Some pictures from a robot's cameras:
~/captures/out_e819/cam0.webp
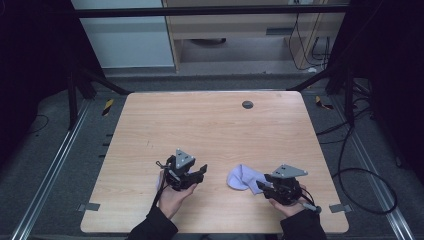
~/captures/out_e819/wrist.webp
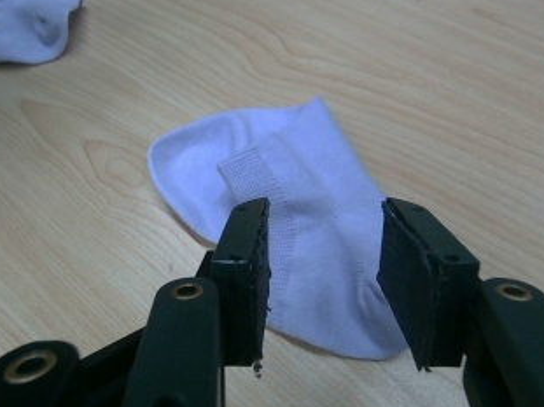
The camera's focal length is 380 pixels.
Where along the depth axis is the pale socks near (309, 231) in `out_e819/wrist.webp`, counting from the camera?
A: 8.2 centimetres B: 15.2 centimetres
B
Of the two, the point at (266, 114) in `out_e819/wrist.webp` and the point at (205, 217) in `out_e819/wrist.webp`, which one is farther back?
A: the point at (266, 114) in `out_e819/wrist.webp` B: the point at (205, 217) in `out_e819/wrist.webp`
A
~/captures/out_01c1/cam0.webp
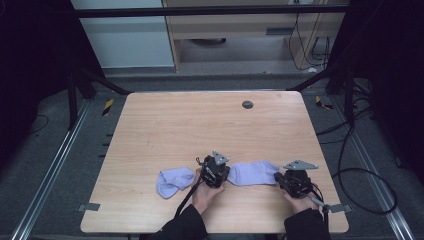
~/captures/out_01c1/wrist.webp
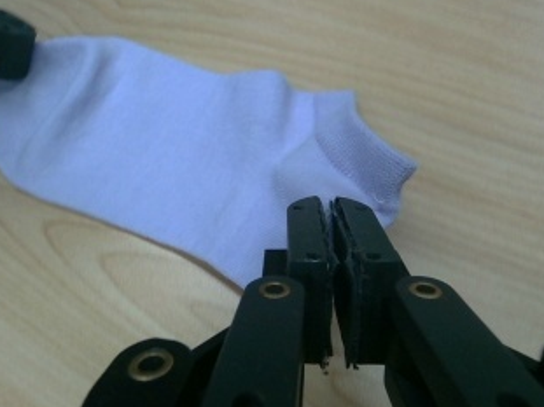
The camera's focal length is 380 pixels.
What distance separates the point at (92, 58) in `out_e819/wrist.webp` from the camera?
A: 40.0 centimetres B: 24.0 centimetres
B
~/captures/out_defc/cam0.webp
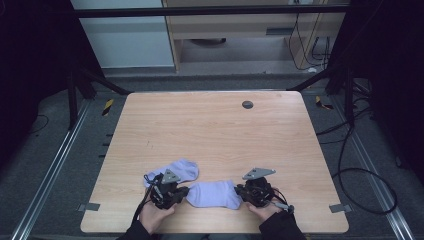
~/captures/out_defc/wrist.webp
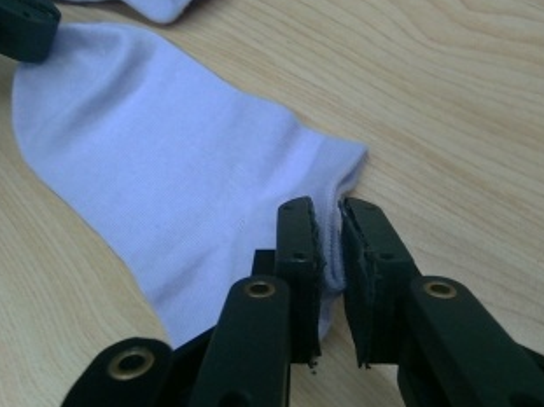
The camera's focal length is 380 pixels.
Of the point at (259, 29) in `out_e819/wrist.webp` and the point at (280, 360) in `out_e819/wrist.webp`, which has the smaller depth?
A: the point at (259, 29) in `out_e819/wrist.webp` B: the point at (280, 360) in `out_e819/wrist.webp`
B
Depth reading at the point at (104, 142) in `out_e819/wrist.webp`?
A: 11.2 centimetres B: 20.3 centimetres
B
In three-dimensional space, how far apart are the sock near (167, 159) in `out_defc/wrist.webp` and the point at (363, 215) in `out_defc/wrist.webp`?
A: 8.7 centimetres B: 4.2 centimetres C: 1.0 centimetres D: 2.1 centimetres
A
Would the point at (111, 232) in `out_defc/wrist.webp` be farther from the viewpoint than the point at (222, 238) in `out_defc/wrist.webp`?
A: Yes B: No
A
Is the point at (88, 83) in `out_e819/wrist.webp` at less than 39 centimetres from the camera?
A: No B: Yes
B
